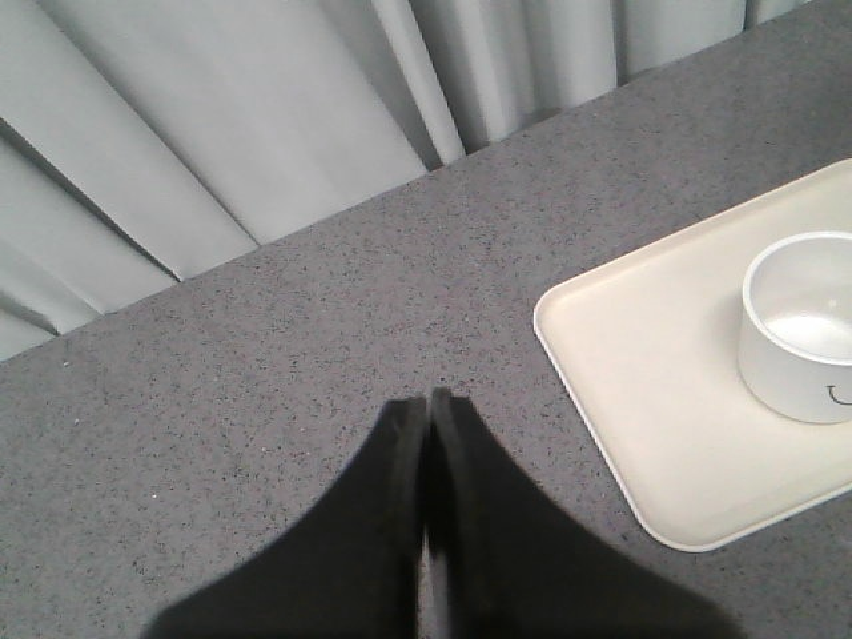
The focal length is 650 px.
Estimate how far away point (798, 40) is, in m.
0.632
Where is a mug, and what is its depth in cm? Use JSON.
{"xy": [794, 360], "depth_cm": 36.6}
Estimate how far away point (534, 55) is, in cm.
66.3
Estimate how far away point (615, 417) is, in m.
0.461
